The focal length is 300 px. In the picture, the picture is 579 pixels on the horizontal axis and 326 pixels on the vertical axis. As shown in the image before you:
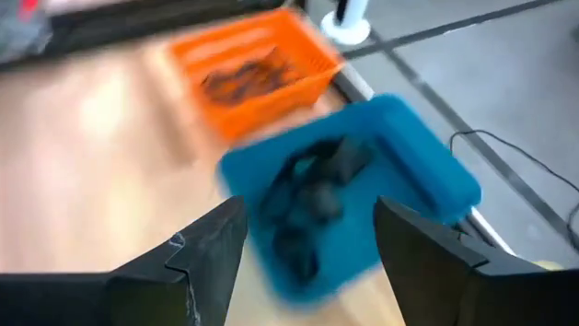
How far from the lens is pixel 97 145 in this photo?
294 millimetres

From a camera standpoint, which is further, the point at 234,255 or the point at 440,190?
the point at 440,190

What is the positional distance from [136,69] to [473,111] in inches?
66.66

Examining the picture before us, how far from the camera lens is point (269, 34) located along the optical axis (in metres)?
0.358

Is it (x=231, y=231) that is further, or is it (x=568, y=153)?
(x=568, y=153)

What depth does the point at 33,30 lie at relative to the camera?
33.3cm

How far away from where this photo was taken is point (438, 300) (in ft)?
0.230

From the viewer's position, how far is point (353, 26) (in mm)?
1813

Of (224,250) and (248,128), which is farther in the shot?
(248,128)

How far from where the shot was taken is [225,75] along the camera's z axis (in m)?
0.351

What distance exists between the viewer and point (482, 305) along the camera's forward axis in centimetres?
5.7

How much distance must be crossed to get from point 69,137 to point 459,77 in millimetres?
1921

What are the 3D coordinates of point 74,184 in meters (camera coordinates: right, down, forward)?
(-0.198, 0.020, 0.271)

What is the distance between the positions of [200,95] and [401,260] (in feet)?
0.783

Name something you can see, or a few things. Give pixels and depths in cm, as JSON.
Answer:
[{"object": "blue basket", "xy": [426, 171], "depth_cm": 27.9}, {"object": "orange basket", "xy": [251, 64], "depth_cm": 36.0}]

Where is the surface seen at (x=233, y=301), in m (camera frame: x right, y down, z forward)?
(-0.044, 0.109, 0.236)

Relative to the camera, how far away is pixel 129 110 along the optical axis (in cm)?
32.0

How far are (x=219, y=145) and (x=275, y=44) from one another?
0.153 meters
